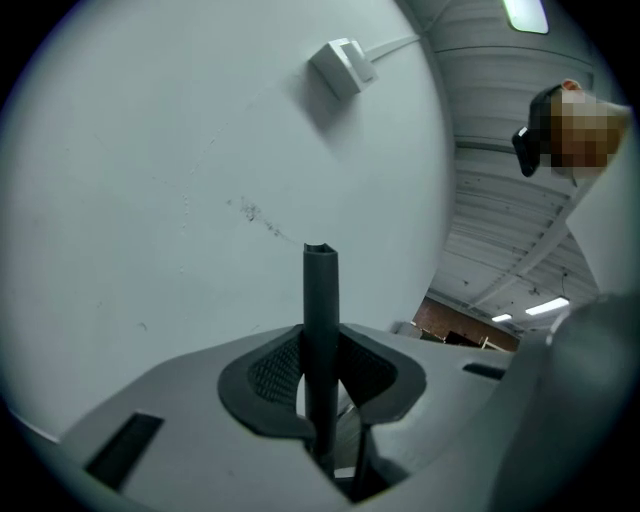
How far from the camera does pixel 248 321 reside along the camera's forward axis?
21.1 centimetres

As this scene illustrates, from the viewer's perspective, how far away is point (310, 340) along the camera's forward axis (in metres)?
0.09

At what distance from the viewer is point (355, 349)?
80 millimetres

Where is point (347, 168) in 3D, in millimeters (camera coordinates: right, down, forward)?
(46, -150, 240)

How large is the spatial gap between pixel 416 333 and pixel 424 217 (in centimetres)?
67.0

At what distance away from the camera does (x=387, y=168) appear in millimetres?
315

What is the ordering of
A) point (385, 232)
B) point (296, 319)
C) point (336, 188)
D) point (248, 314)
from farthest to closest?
point (385, 232) > point (296, 319) > point (336, 188) > point (248, 314)

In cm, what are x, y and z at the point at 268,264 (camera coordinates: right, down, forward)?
(-7.4, 1.4, 20.6)

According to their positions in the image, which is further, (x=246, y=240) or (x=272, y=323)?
(x=272, y=323)

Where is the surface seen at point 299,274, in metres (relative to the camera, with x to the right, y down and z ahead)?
(-0.036, 0.034, 0.249)

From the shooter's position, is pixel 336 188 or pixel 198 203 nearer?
pixel 198 203

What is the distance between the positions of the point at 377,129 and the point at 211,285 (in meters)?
0.41

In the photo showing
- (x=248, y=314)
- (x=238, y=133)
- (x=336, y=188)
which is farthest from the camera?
(x=336, y=188)

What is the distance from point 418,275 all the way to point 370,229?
0.80 m

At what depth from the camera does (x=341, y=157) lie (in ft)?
0.73

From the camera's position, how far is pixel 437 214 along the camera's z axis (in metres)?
0.83

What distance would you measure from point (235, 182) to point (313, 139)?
124 mm

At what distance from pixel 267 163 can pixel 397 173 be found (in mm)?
348

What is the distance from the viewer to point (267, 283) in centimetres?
21.5

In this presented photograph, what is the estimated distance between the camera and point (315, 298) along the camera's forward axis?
0.297 feet

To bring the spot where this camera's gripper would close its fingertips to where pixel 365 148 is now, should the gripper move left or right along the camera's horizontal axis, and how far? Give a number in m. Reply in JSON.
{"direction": "right", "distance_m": 0.078}

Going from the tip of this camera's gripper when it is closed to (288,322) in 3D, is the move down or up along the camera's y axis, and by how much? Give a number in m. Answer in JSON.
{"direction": "down", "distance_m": 0.076}

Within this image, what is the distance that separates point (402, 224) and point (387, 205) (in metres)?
0.15

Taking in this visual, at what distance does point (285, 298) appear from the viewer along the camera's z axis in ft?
0.80

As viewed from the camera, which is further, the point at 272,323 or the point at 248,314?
the point at 272,323

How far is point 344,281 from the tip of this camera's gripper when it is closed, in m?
0.24

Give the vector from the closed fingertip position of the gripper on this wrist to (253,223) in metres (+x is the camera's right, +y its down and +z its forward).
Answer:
(-0.091, -0.091, 0.065)
